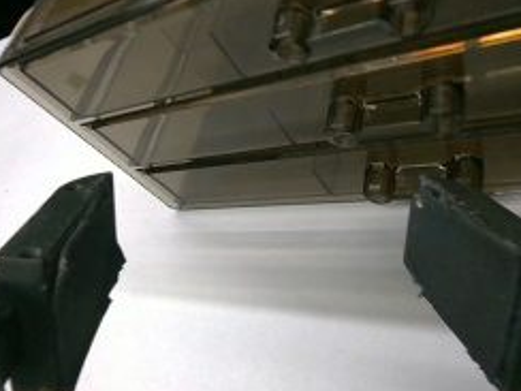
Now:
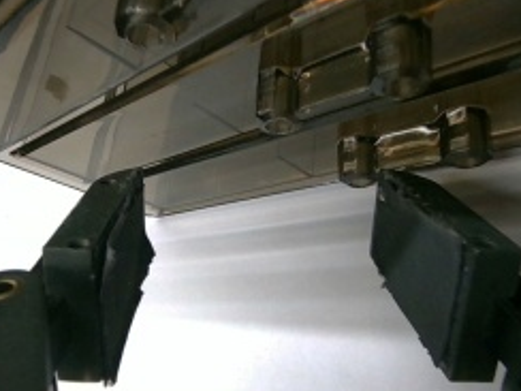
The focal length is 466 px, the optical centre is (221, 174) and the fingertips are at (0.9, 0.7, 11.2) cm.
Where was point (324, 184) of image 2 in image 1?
[342, 202]
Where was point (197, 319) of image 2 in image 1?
[207, 300]
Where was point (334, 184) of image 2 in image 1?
[352, 203]
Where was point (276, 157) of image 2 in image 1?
[310, 171]
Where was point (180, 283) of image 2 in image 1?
[193, 268]
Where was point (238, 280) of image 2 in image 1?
[253, 271]
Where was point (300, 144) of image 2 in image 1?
[329, 164]
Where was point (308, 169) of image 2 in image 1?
[330, 187]
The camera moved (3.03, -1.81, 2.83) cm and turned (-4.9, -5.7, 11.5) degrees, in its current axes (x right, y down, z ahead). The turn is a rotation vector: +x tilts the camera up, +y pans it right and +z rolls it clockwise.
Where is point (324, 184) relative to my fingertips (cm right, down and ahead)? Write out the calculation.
Same point in image 1: (342, 202)
Lens distortion: small
Without the rotation = (342, 202) rotated by (4.9, 5.7, -11.5) degrees = (392, 132)
Parallax in x = 392 - 324 = 68 px
Pixels from centre = 392 - 221 = 171 px
Depth = (focal length * move right - pixels from centre * move ahead) / parallax = (466 * 3.03 - 171 * 2.83) / 68 = (1411.98 - 483.93) / 68 = 928.05 / 68 = 13.6 cm
Right of the camera = (x - centre x) * depth / focal length = (324 - 221) * 13.6 / 466 = 3.0 cm
Down from the camera = (y - centre y) * depth / focal length = (184 - 174) * 13.6 / 466 = 0.3 cm
Offset = (right, down, depth) - fingertips = (3.0, 0.3, 13.6) - (0.9, 0.7, 11.2) = (2.1, -0.4, 2.4) cm
Between the fingers? no
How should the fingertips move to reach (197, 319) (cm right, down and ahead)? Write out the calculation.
Same point in image 1: (207, 300)
Lens distortion: small
Without the rotation = (207, 300) rotated by (4.9, 5.7, -11.5) degrees = (274, 254)
Parallax in x = 274 - 197 = 77 px
Pixels from centre = 274 - 221 = 53 px
Depth = (focal length * move right - pixels from centre * move ahead) / parallax = (466 * 3.03 - 53 * 2.83) / 77 = (1411.98 - 149.99) / 77 = 1261.99 / 77 = 16.4 cm
Right of the camera = (x - centre x) * depth / focal length = (197 - 221) * 16.4 / 466 = -0.8 cm
Down from the camera = (y - centre y) * depth / focal length = (319 - 174) * 16.4 / 466 = 5.1 cm
Offset = (right, down, depth) - fingertips = (-0.8, 5.1, 16.4) - (0.9, 0.7, 11.2) = (-1.7, 4.4, 5.2) cm
Between the fingers? no
